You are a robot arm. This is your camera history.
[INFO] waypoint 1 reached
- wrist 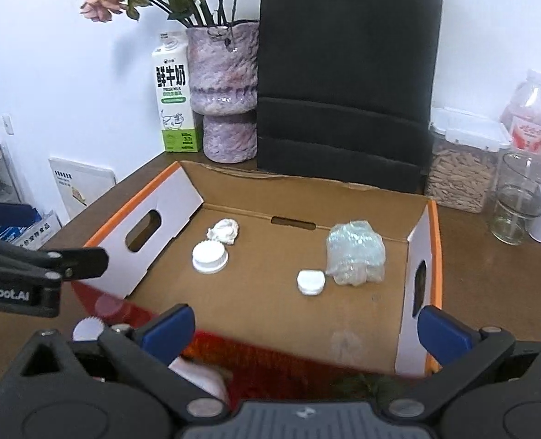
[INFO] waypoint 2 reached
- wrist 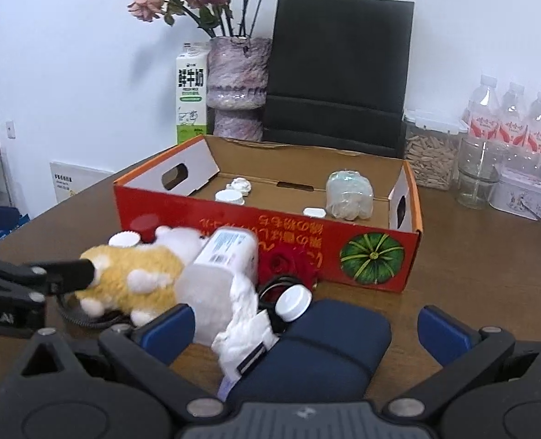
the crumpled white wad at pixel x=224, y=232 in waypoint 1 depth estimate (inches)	16.2
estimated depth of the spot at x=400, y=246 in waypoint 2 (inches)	11.4
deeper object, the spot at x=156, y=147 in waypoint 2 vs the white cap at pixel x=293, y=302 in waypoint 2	spot at x=156, y=147 in waypoint 2
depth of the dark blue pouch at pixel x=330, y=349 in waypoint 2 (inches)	8.3
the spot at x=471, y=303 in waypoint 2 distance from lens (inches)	11.7
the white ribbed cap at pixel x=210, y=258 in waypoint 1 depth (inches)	14.8
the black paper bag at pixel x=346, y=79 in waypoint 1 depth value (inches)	16.9
